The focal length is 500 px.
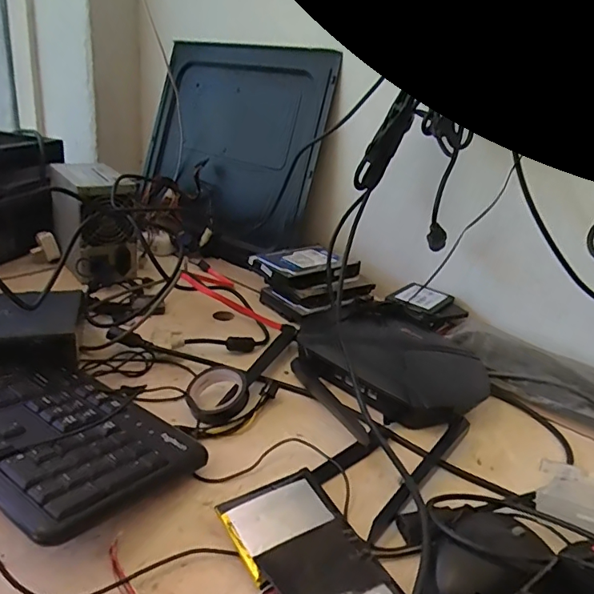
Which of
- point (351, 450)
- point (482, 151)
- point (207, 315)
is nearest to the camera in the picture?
point (351, 450)

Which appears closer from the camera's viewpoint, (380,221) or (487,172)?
(487,172)

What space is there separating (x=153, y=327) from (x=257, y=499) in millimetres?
261

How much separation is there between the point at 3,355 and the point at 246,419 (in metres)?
0.232

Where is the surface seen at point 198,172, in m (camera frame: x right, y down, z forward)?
(-0.160, -0.203, 0.820)

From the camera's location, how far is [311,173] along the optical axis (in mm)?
745

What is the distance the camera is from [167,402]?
1.666ft

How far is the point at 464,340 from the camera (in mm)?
614

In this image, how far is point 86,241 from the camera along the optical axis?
68.4 centimetres

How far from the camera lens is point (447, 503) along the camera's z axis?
15.78 inches

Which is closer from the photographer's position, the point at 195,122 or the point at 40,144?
the point at 40,144

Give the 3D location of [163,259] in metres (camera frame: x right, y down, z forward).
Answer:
(-0.224, -0.063, 0.847)

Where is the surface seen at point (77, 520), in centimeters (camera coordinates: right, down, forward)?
(-14.1, 14.4, 32.4)

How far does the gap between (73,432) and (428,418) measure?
0.321 metres

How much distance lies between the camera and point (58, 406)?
424mm

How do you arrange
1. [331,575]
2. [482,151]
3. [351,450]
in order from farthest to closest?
[482,151], [351,450], [331,575]

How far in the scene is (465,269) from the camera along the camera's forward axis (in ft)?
2.227

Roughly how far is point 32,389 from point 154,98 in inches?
27.20

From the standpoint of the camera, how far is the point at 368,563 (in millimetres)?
354

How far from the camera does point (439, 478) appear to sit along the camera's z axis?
44.1 centimetres

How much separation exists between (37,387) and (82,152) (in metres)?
0.734

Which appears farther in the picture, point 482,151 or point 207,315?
point 207,315

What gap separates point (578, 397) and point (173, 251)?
631mm
